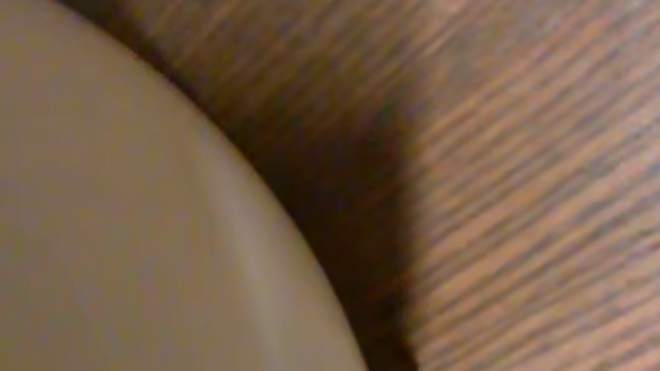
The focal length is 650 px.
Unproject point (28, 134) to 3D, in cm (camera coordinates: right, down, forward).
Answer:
(-2.9, -0.5, 6.3)

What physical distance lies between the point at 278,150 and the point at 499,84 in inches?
1.25

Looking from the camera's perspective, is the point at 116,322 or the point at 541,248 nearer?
the point at 116,322

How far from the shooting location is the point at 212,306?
2.52 inches

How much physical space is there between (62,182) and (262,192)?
26 millimetres

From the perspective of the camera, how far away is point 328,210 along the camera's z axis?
3.66 inches

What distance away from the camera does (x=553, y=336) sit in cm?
9.0

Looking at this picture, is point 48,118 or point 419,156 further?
point 419,156

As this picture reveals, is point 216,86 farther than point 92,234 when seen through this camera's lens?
Yes

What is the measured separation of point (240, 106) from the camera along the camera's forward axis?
9.1 cm

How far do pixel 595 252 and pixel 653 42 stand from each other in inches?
1.09

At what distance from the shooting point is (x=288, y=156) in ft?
0.301

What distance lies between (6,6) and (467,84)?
5.4cm

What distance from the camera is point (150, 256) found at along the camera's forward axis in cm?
6.3

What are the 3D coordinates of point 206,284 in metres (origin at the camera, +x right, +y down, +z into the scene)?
(-0.012, 0.010, 0.065)

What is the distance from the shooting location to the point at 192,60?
0.298 ft

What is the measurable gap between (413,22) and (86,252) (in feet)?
0.154

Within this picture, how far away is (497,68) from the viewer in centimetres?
8.0

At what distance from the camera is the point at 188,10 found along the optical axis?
8.8 cm

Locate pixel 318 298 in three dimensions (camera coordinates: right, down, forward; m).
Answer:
(-0.001, 0.014, 0.079)

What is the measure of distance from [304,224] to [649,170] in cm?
4.7
